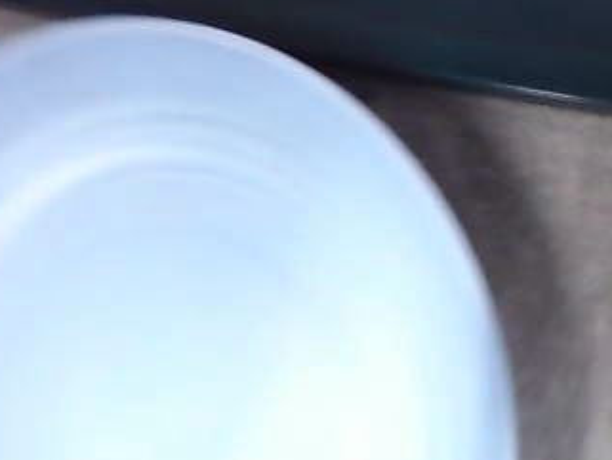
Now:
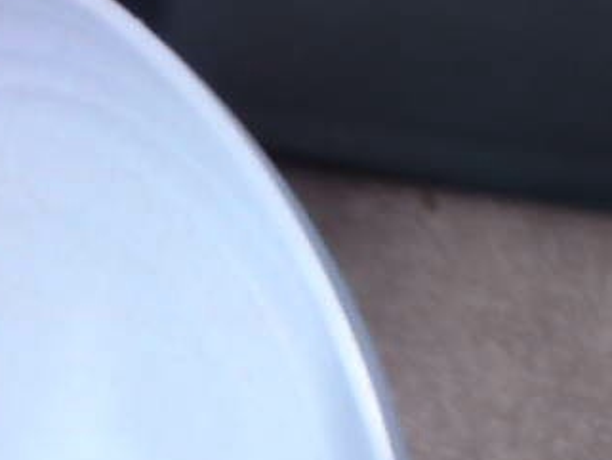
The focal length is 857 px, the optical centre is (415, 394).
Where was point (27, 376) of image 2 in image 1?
out of view
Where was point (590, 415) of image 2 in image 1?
[568, 371]
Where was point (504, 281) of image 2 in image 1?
[464, 202]
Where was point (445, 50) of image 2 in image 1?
out of view
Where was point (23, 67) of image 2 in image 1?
out of view
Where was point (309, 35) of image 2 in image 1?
out of view
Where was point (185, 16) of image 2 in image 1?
out of view
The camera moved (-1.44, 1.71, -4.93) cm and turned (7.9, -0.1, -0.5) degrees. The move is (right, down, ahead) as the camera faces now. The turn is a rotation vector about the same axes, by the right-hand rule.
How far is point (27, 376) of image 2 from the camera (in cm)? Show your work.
Match in image 1: out of view, so can't triangulate
Depth by eye ≈ 18.1 cm
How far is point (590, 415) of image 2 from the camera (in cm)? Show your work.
Match in image 1: (568, 371)
Lens distortion: small
With the camera's turn undone = (568, 371) rotated by (-7.9, 0.1, 0.5) degrees = (570, 491)
Parallax in y = 491 − 415 = 76 px
Pixels from centre = 491 − 394 = 97 px
Depth = (focal length × move down − pixels from centre × move ahead) ÷ parallax = (857 × 1.71 − 97 × (-4.93)) ÷ 76 = (1465.47 − (-478.21)) ÷ 76 = 1943.68 ÷ 76 = 25.6 cm
